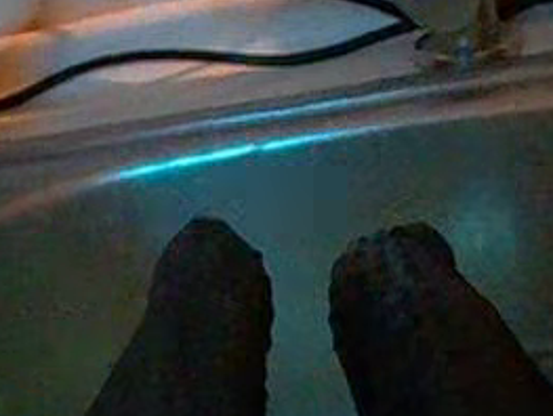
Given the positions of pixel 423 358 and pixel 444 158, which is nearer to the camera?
pixel 423 358

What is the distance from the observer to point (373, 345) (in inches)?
3.45

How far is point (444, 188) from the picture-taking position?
0.341m

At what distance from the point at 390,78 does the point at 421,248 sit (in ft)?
0.890

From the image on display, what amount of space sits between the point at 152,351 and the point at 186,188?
0.278 meters

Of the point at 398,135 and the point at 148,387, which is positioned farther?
the point at 398,135

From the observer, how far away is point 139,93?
0.417m

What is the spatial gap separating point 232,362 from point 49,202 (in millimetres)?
289

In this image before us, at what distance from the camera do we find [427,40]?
14.07 inches

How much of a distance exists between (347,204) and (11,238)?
140mm

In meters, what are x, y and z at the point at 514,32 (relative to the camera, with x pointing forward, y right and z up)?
(0.372, 0.104, 0.078)

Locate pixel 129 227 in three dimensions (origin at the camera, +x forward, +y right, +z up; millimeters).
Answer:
(356, -63, -8)

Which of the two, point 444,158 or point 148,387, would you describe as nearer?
point 148,387

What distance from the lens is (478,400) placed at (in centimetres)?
7.1

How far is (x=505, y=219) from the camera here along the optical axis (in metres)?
0.342

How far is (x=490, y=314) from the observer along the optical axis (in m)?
0.085

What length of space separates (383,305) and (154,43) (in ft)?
1.169

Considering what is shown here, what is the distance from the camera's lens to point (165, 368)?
74mm

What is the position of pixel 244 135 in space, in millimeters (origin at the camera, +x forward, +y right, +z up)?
(353, -14, 31)

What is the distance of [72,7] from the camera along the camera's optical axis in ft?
1.416

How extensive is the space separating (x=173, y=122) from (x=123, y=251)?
61 mm
